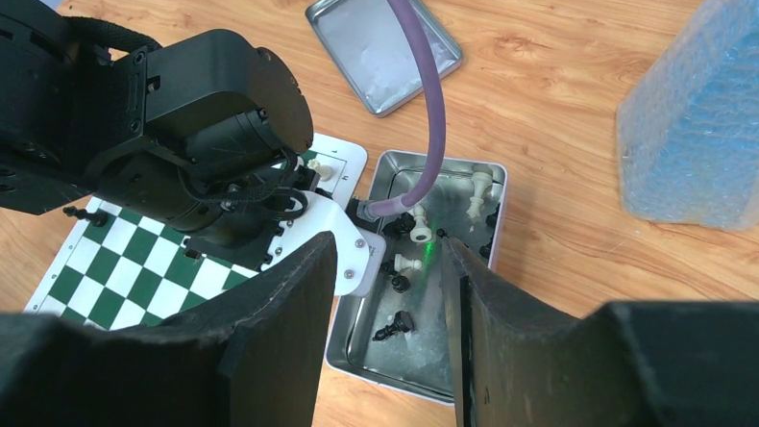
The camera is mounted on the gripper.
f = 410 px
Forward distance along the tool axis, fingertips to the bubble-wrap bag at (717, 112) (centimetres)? 9.8 centimetres
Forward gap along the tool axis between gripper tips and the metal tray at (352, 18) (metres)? 0.404 metres
